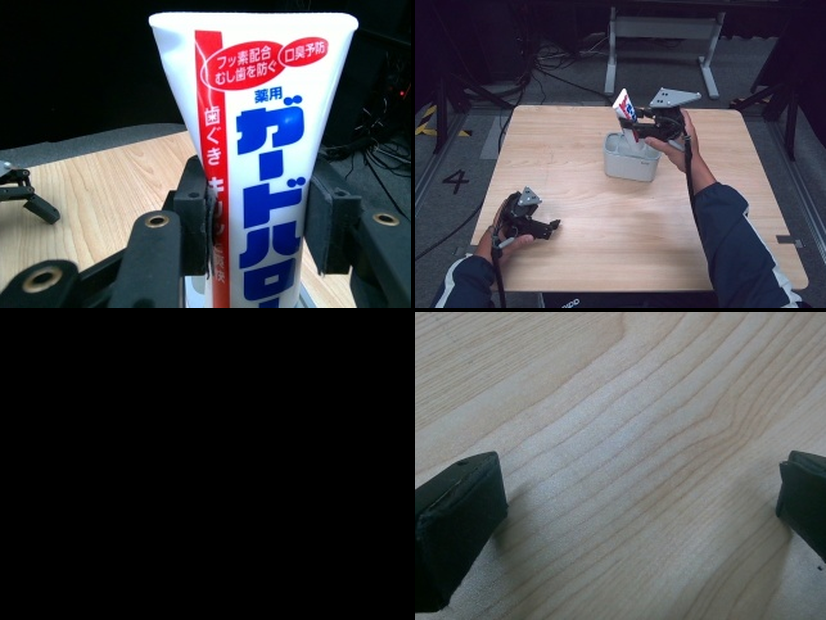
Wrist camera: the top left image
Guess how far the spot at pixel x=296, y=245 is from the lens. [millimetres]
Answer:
89 mm
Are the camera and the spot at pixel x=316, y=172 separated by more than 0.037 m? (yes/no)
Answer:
yes
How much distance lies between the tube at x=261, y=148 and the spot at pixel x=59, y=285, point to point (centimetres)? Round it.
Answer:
5 cm
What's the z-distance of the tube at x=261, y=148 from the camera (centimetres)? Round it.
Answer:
8 cm
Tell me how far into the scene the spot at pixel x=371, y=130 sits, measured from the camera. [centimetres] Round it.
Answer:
168 cm
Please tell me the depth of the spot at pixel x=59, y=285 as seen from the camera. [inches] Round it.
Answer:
2 in
